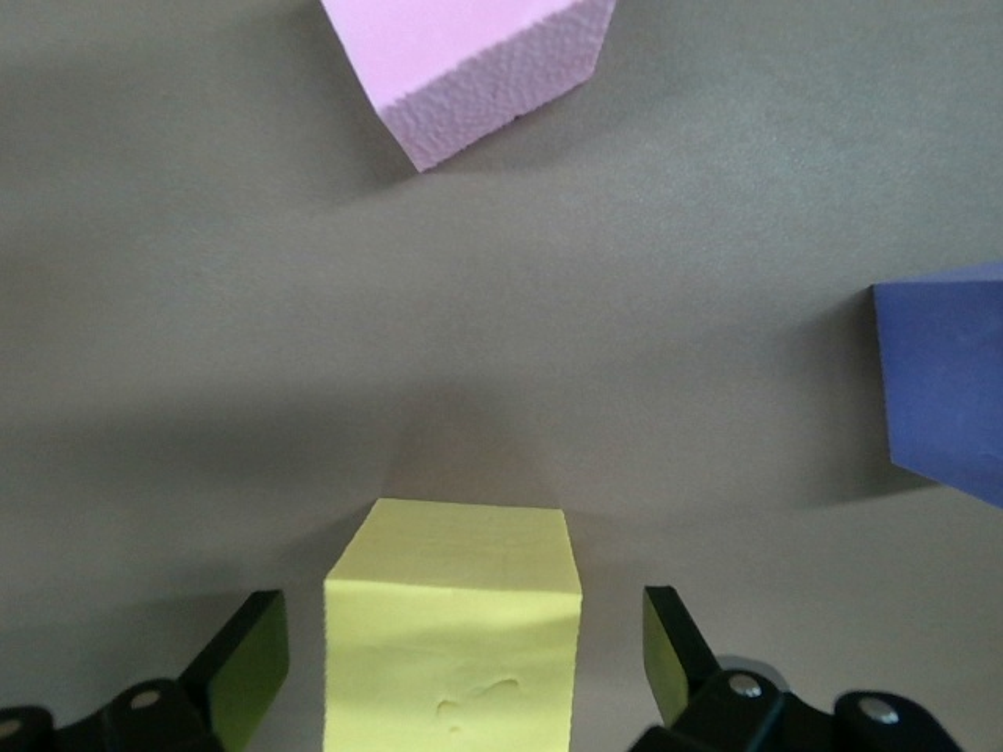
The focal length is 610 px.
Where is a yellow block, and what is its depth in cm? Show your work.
Pixel: (455, 599)
Endpoints: (326, 625), (577, 625)
Span in pixels = 577 - 326 = 251 px
Real span ~ 6.0 cm
Distance from the camera = focal length * real span / span in pixels = 610 * 6.0 / 251 = 14.6 cm
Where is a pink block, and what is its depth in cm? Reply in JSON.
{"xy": [447, 69], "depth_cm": 12.8}
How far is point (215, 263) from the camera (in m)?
0.193
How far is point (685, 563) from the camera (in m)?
0.204
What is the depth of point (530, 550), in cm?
16.8
